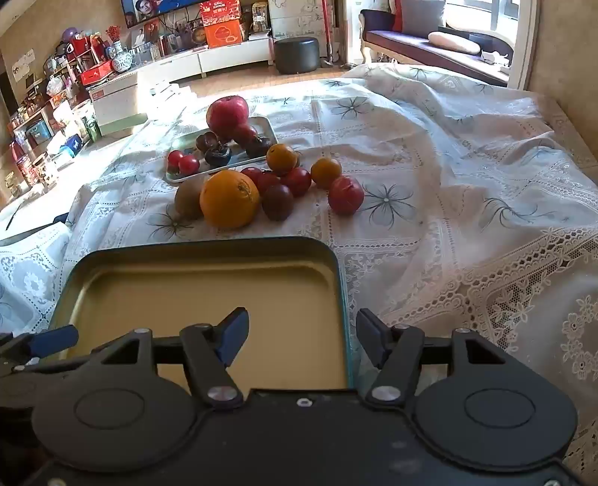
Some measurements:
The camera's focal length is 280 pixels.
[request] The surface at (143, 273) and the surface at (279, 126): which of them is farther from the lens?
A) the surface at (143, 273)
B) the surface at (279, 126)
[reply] B)
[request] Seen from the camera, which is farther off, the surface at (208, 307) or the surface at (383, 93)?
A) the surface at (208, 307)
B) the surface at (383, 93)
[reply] B)
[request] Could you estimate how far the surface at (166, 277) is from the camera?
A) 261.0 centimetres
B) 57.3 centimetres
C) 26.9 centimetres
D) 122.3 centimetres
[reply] C)
